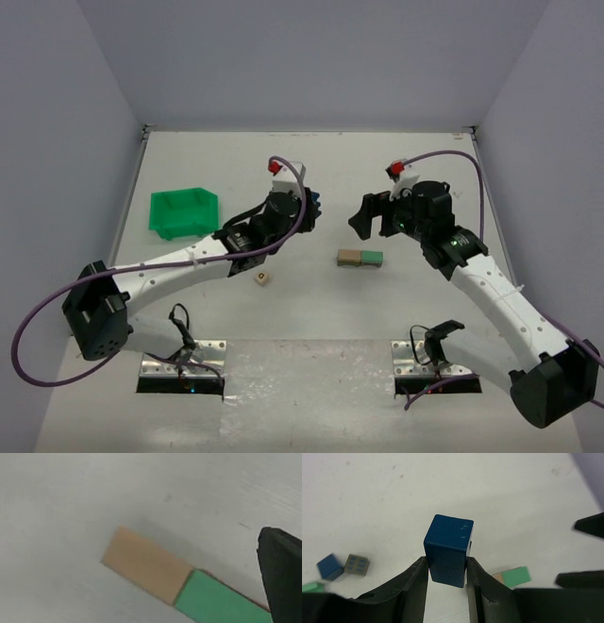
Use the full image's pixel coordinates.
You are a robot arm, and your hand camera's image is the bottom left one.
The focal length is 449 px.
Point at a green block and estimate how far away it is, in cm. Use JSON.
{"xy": [223, 612], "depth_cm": 28.3}
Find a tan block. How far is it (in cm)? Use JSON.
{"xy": [147, 565], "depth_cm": 30.1}
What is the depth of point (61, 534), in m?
0.366
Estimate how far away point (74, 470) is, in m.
0.373
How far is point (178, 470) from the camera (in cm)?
35.1
